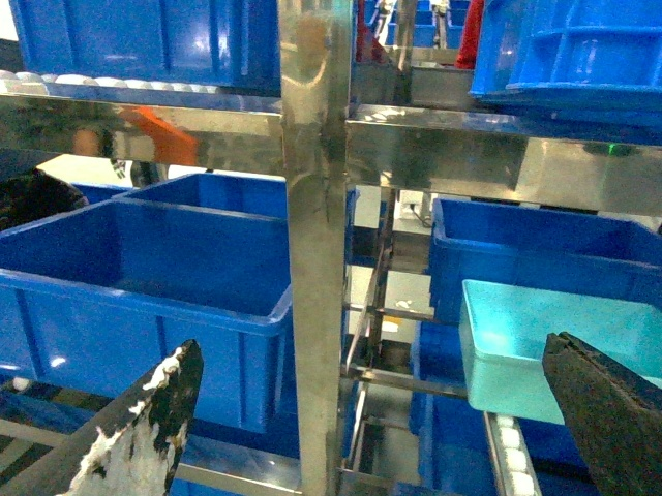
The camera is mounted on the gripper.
more distant: pixel column 190, row 344 or pixel column 596, row 61 ... Pixel column 596, row 61.
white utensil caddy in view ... No.
pixel of the steel post ... column 316, row 259
